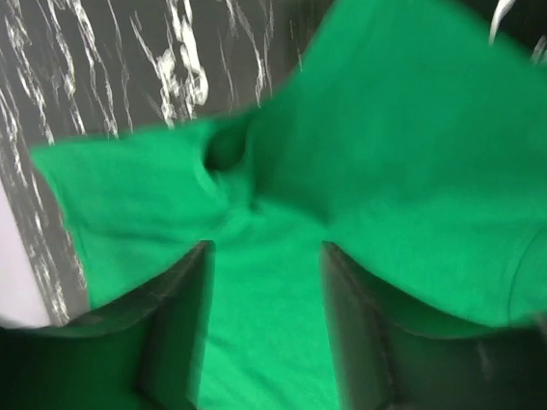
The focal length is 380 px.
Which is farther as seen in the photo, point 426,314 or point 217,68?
point 217,68

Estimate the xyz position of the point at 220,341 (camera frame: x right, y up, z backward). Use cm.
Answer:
(-5.1, -13.3, -36.6)

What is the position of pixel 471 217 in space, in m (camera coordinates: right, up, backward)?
(0.094, -0.006, -0.179)

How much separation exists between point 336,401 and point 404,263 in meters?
0.146

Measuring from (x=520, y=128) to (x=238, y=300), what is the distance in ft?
0.798

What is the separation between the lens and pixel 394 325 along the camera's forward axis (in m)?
0.070

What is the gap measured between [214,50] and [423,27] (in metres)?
0.139

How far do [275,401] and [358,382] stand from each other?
11.31 inches

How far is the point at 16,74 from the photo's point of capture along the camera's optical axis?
0.458m

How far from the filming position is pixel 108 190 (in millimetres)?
392

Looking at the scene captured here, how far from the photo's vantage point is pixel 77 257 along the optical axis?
1.713 ft

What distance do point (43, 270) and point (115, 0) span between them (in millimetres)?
515

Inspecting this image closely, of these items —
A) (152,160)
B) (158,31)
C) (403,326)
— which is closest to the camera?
(403,326)

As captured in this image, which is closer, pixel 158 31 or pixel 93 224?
pixel 158 31

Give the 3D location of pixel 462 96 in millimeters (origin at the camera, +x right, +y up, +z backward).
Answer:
(85, 48, -168)

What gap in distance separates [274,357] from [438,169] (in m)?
0.218

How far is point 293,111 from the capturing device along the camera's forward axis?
228 millimetres

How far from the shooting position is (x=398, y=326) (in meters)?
0.070

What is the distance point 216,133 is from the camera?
0.264 metres

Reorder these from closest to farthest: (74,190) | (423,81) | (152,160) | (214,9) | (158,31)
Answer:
1. (423,81)
2. (214,9)
3. (158,31)
4. (152,160)
5. (74,190)

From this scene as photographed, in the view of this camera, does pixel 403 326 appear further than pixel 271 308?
No

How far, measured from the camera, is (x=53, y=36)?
37.6 cm

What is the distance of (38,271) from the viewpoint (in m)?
0.663
